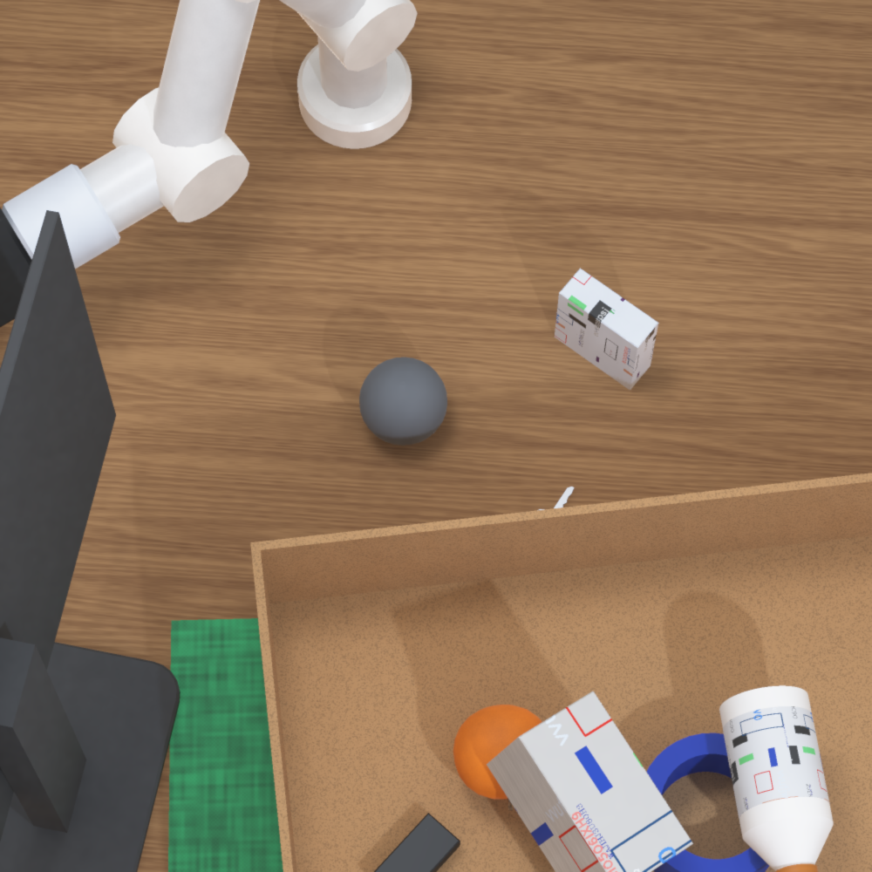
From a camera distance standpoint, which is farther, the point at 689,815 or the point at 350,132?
the point at 350,132

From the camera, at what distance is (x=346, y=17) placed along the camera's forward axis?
194.4 centimetres

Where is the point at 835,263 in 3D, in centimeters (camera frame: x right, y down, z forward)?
(31.4, -13.5, 207.1)

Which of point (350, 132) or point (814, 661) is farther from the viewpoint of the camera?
point (350, 132)

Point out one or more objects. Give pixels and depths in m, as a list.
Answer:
- box (588, 794): 1.770 m

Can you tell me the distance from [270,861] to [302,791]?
0.055 m

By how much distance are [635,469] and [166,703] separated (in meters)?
0.396

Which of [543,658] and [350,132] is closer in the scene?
[543,658]

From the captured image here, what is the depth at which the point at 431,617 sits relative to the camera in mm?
1954

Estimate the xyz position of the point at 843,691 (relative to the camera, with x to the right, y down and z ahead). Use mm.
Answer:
(299, 188, 1934)

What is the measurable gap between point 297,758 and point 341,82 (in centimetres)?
52.8

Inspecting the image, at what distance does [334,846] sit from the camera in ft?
6.196

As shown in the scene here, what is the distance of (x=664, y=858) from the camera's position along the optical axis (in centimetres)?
176.8

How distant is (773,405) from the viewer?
2.025 metres

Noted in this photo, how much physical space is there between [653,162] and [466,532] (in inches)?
15.84

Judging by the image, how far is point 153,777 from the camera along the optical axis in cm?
190.0

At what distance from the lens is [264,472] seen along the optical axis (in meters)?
2.003

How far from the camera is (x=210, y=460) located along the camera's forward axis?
2006 millimetres
